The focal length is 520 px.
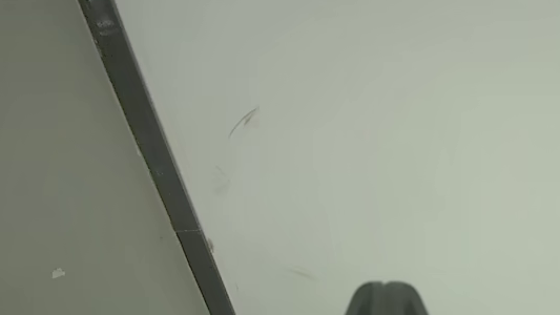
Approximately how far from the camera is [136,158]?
827mm

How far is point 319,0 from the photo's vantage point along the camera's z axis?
0.663 meters

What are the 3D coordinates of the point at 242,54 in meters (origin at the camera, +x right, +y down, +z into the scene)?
(-0.046, -0.134, 0.724)

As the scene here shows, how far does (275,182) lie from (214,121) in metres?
0.122

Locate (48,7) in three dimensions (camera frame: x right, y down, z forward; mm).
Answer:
(-275, -178, 714)

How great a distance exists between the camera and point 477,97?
64.5cm

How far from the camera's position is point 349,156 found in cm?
73.7

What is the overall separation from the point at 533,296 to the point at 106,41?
28.41 inches

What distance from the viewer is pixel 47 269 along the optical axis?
646mm

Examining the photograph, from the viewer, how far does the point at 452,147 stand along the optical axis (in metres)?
0.683

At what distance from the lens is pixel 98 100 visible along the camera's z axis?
0.769m

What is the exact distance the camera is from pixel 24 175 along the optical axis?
639mm

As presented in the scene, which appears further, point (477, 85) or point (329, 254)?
point (329, 254)

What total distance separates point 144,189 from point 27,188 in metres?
0.208

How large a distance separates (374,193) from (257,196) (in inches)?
7.16

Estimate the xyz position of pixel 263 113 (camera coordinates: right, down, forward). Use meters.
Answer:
(-0.021, -0.058, 0.751)

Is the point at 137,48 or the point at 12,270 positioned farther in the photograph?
the point at 137,48

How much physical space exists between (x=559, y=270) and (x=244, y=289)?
0.525m

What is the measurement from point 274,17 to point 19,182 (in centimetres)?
35.2

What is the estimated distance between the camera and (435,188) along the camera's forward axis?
2.339 feet

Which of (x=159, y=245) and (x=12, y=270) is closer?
(x=12, y=270)
